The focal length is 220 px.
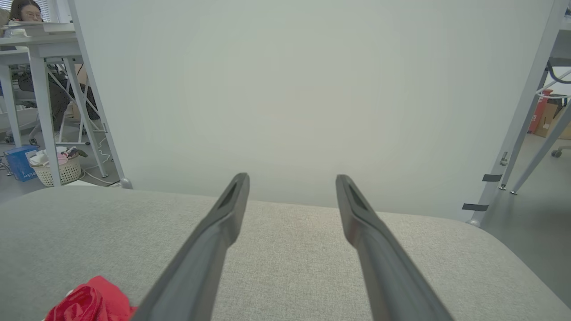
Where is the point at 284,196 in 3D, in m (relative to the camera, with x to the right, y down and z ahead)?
(0.002, 0.119, 0.700)

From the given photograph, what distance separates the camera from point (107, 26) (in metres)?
0.608

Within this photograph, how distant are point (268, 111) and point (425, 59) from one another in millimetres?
392

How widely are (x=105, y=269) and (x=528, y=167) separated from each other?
1.909m

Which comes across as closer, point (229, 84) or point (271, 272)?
point (271, 272)

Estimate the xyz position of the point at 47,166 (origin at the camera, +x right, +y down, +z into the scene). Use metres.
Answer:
(-1.372, 0.043, 1.208)

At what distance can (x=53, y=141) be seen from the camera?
1.023m

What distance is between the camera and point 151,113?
2.268 ft

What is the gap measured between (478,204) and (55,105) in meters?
3.035

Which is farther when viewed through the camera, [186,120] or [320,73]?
[186,120]

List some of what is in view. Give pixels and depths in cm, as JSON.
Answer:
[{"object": "desk", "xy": [51, 39], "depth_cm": 77.1}]

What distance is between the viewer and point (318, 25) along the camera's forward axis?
1.644 ft

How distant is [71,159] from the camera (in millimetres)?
1304

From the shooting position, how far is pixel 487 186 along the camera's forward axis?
0.561m

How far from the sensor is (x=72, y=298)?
0.215 meters

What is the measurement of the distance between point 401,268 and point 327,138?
550 mm

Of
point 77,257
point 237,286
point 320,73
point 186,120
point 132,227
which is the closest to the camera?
point 237,286

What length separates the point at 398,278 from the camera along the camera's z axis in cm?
6.0
